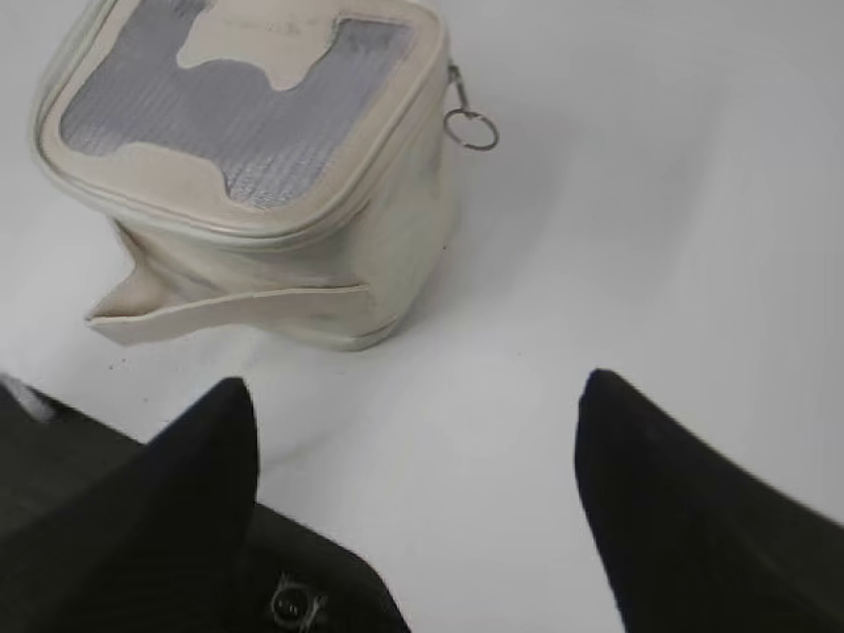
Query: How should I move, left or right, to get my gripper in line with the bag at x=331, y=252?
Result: Left.
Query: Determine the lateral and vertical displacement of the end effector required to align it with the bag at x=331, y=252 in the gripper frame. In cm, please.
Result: 3.3 centimetres left / 2.1 centimetres down.
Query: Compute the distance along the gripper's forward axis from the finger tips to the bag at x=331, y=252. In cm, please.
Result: 14.7 centimetres.
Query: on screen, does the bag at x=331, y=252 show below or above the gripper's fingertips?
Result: Above.
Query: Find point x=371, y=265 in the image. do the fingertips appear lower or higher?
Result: Lower.
